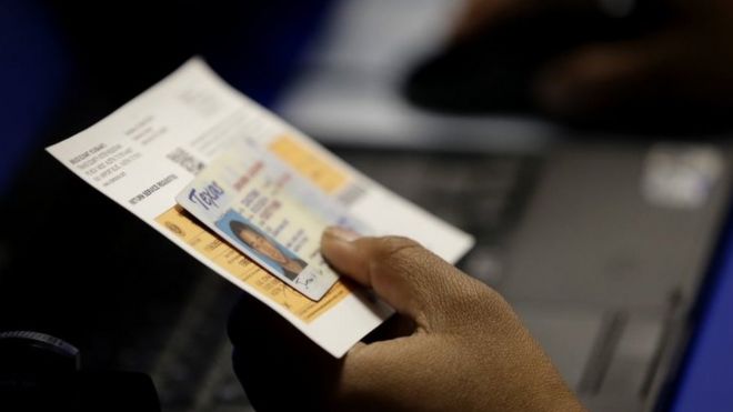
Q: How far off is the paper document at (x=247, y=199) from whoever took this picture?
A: ~47.6 centimeters
